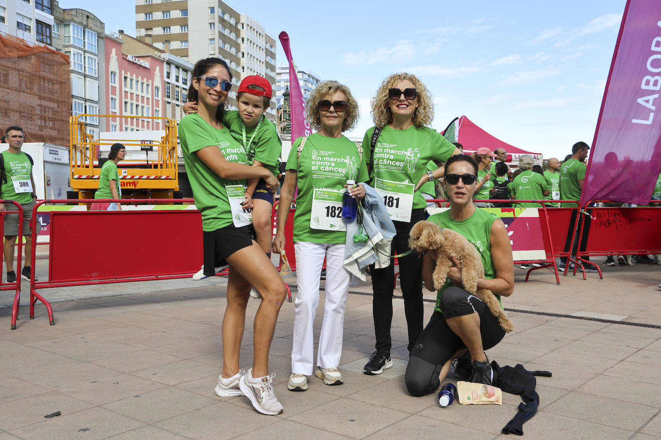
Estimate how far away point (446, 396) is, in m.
3.451
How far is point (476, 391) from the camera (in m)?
3.443
